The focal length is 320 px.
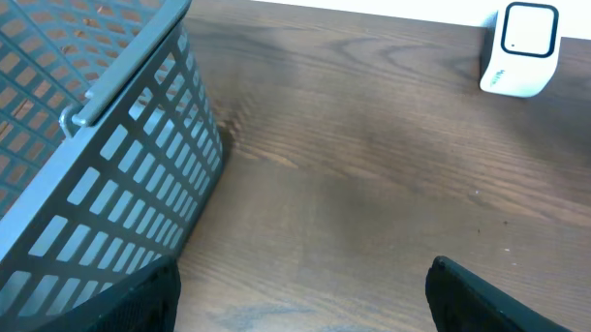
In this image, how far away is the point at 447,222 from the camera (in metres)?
0.417

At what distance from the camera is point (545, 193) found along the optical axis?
1.381 ft

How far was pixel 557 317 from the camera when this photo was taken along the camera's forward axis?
35.7 cm

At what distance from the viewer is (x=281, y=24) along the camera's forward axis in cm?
61.2

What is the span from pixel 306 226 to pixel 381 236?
100 mm

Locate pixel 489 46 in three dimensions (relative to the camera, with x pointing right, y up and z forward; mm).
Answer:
(311, 191, 492)

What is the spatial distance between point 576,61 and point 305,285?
57.4cm

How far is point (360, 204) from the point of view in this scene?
43.8cm

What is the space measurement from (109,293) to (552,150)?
0.564 m

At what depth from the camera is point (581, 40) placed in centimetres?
53.1

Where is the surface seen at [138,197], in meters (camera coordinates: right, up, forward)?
(-0.137, -0.028, 0.275)

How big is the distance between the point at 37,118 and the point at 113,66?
0.313 m

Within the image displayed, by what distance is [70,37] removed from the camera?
0.389 metres

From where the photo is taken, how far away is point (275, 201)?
0.451 m

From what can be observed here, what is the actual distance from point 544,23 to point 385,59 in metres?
0.231

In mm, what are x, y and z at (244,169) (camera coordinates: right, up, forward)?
(-76, -6, 478)

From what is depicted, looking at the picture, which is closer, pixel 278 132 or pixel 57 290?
pixel 57 290

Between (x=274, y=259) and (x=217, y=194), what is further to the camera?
(x=217, y=194)

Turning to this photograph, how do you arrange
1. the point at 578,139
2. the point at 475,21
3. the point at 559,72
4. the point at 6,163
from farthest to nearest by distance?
the point at 475,21 → the point at 559,72 → the point at 578,139 → the point at 6,163

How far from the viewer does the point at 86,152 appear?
18.7 cm

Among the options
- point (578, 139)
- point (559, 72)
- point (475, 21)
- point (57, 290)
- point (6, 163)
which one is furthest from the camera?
point (475, 21)

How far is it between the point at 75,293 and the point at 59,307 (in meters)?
0.012

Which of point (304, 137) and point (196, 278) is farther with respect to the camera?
point (304, 137)
